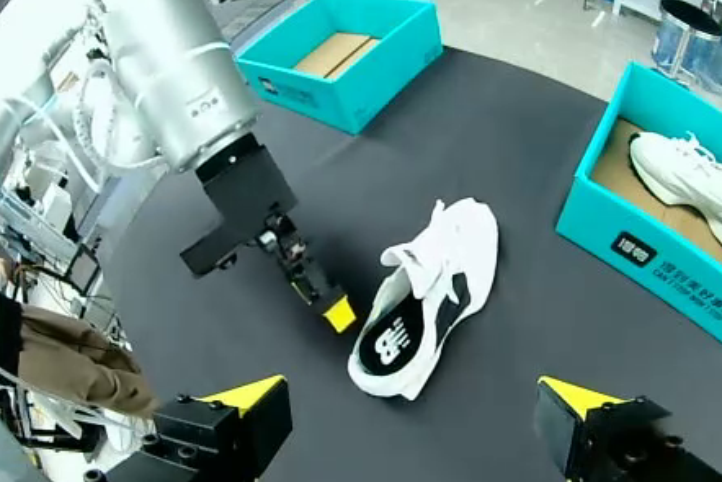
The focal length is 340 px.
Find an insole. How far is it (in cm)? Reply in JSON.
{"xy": [391, 342], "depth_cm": 38.9}
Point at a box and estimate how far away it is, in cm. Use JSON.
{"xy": [662, 247], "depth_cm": 33.3}
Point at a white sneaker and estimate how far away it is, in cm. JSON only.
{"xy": [441, 281], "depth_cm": 39.3}
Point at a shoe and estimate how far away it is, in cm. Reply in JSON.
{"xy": [680, 174], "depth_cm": 39.7}
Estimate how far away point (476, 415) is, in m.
0.408
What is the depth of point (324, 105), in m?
0.583
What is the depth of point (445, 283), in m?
0.398
